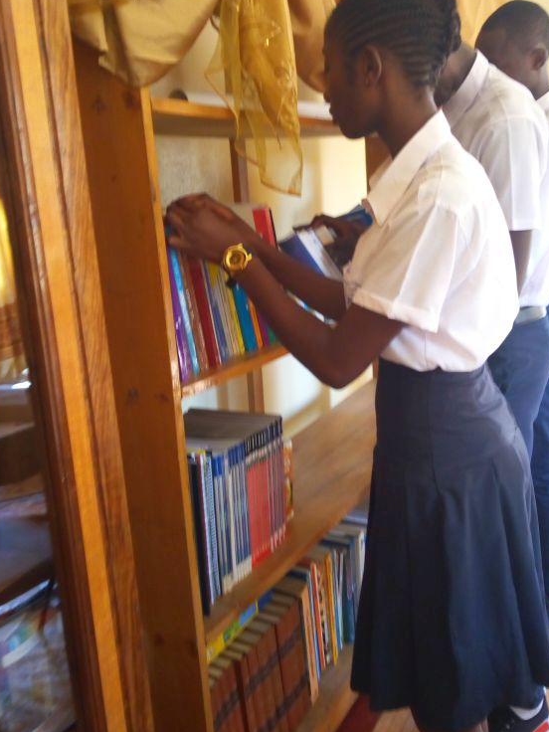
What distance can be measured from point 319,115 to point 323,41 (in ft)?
0.80

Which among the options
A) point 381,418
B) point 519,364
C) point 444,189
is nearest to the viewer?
point 444,189

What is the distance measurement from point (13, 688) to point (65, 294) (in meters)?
0.47

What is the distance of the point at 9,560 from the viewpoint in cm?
83

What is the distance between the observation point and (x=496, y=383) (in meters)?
1.56

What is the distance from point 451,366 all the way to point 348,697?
3.00 ft

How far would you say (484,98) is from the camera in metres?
1.39

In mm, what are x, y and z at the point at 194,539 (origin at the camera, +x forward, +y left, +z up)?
(1103, 122, -265)

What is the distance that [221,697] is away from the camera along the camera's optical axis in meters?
1.22

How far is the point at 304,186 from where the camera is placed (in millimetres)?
1916

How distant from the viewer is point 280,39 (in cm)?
98

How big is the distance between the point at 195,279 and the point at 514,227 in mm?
670

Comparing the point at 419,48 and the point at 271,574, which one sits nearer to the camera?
the point at 419,48

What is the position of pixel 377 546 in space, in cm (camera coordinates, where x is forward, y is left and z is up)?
(115, -17, -29)

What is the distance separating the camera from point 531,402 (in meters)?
1.59

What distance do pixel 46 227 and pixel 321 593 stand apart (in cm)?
108

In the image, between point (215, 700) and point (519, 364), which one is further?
point (519, 364)

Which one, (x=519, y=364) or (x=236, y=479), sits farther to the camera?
(x=519, y=364)

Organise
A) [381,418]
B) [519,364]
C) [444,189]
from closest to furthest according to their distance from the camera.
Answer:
[444,189] → [381,418] → [519,364]

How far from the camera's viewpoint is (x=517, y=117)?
52.9 inches

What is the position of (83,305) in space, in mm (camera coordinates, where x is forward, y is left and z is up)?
(767, 207, 66)

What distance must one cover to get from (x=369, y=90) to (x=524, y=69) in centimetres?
98

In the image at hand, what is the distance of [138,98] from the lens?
0.89 metres
